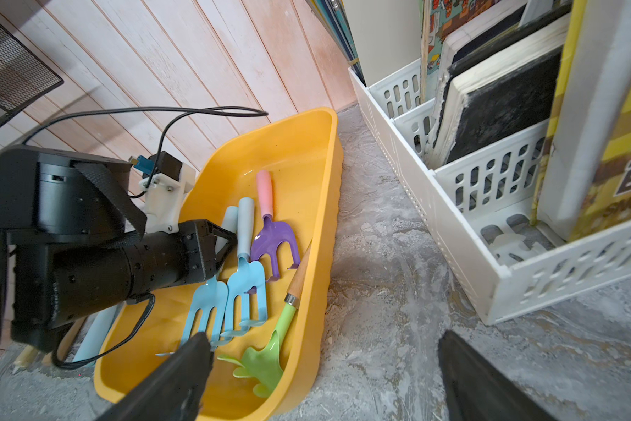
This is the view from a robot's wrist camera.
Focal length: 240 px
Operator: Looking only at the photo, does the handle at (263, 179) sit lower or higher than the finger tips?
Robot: higher
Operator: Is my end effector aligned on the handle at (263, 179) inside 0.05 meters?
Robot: no
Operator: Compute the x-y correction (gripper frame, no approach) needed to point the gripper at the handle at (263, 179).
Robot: left by 0.110 meters, down by 0.049 meters
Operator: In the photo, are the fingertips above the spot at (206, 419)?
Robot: yes
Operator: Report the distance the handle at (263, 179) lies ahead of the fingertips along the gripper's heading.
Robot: 0.317 meters
